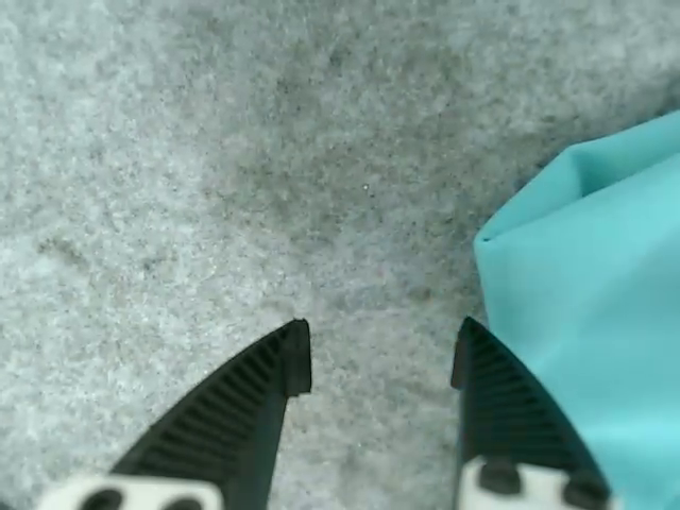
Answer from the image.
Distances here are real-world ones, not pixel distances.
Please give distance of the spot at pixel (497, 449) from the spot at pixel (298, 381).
The distance is about 0.053 m.
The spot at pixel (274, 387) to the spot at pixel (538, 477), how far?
Around 0.055 m.
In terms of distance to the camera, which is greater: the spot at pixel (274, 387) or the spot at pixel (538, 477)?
The spot at pixel (274, 387) is deeper.
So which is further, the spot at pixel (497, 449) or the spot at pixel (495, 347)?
The spot at pixel (495, 347) is farther.
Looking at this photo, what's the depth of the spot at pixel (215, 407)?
Roughly 0.096 m.
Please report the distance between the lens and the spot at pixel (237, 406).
Close to 0.097 m.
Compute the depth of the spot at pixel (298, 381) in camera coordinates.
It's about 0.121 m away.
